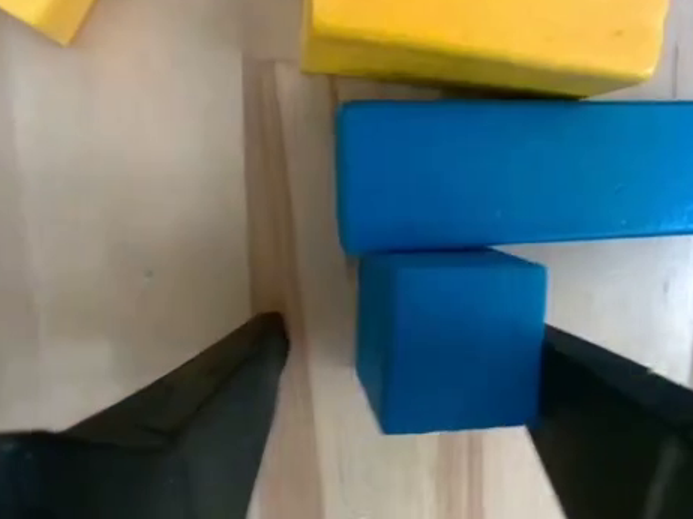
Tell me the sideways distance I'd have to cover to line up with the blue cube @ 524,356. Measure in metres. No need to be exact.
0.02 m right
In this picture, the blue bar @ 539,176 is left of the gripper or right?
right
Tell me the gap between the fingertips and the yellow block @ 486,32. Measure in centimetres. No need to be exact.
6 cm
